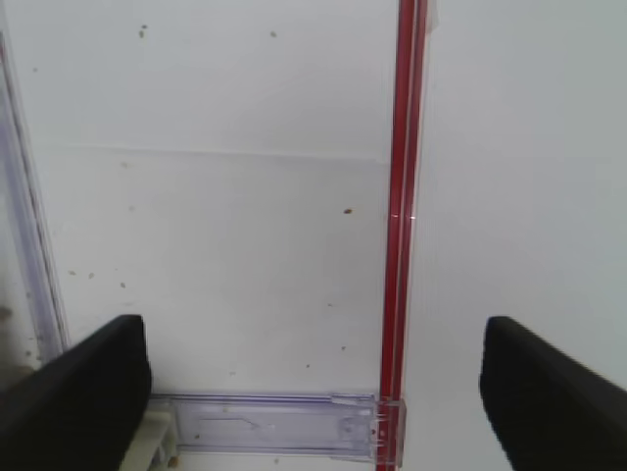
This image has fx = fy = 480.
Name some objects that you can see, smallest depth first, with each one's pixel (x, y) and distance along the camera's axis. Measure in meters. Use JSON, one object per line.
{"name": "red strip", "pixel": [411, 32], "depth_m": 0.183}
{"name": "clear plastic strip", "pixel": [24, 222], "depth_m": 0.214}
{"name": "beige plastic part", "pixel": [153, 447], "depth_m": 0.217}
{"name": "clear plastic strip", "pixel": [334, 426], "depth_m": 0.247}

